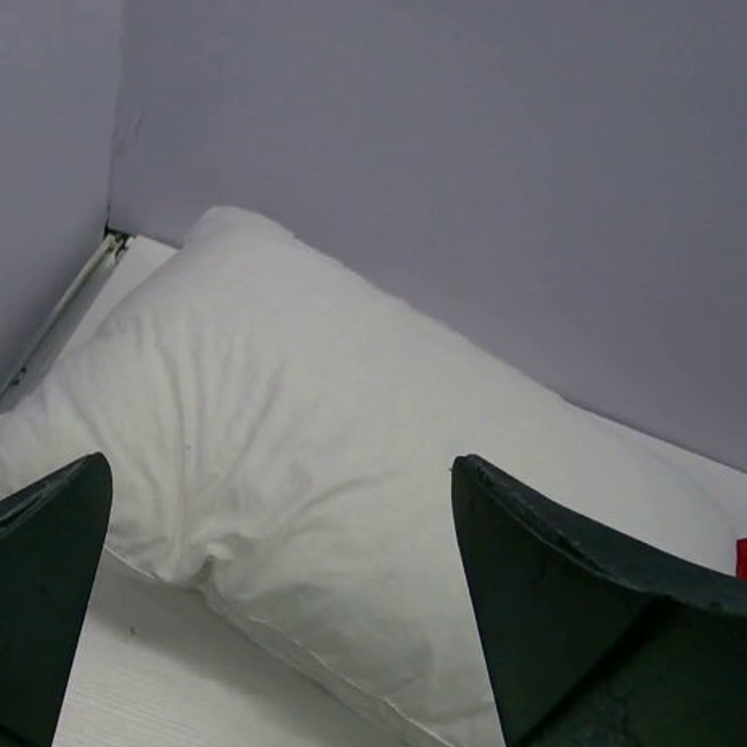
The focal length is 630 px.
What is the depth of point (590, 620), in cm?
7.8
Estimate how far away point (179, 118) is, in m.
0.688
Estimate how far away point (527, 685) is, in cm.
10.0
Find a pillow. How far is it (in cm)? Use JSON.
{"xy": [325, 436], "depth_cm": 45.3}
